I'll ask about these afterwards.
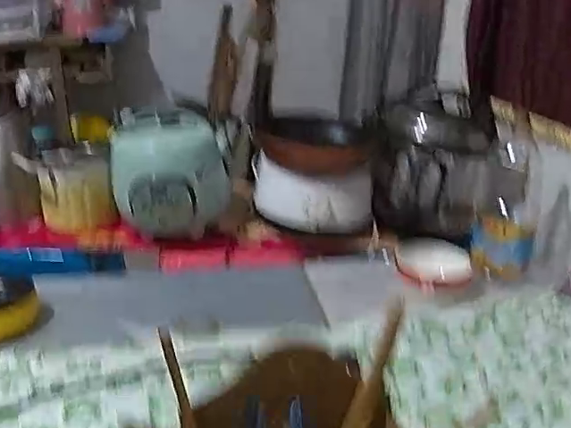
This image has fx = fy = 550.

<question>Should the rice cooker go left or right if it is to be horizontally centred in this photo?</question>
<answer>Right</answer>
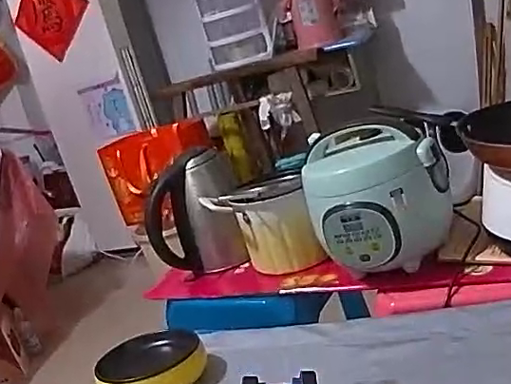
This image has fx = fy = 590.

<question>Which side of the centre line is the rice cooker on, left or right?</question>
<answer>Right</answer>
